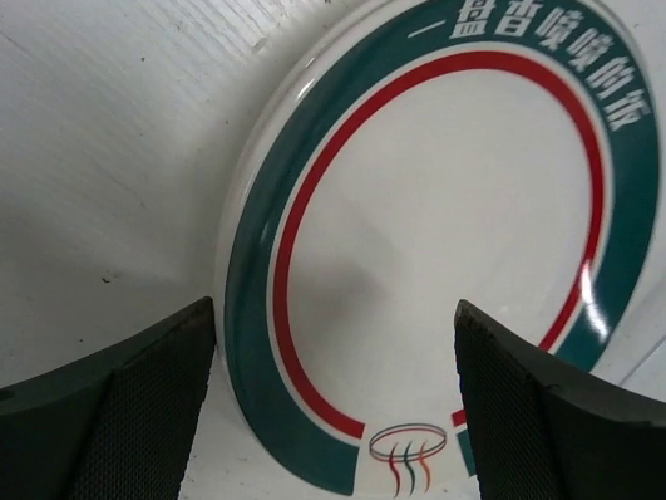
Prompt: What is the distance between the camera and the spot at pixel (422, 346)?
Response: Along the camera's viewing axis, the spot at pixel (422, 346) is 21.3 centimetres out.

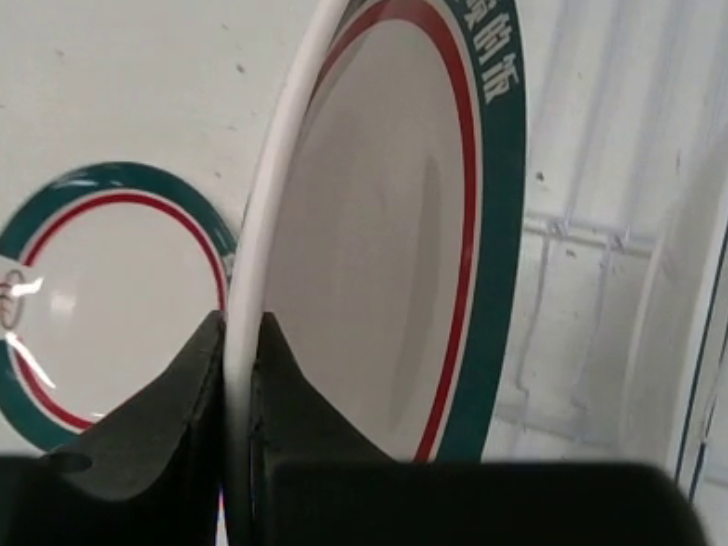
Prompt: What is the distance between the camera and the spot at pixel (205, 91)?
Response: Along the camera's viewing axis, the spot at pixel (205, 91) is 48.8 centimetres out.

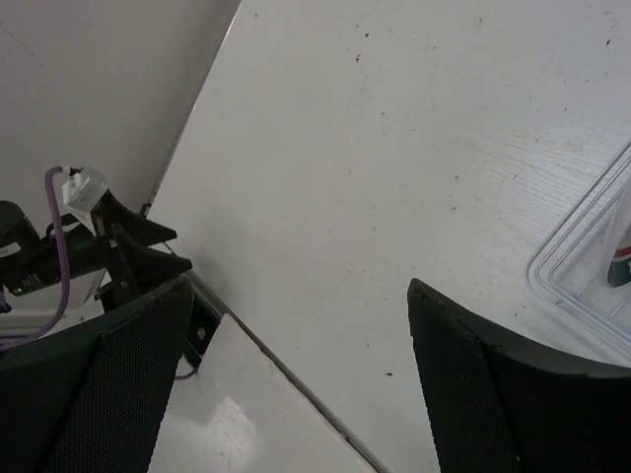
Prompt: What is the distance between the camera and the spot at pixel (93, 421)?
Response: Along the camera's viewing axis, the spot at pixel (93, 421) is 8.2 centimetres out.

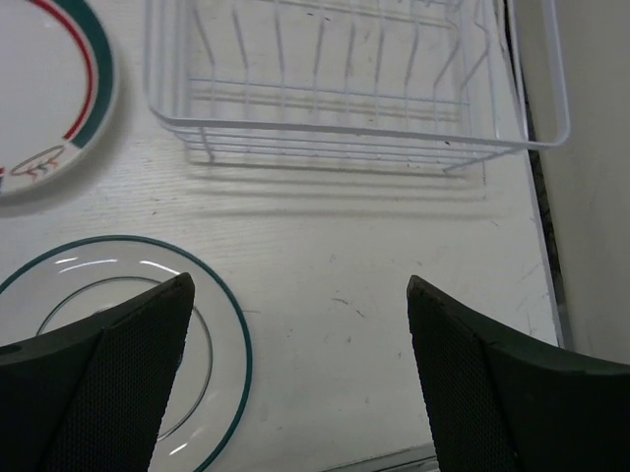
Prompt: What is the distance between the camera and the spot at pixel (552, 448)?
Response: Along the camera's viewing axis, the spot at pixel (552, 448) is 6.2 centimetres out.

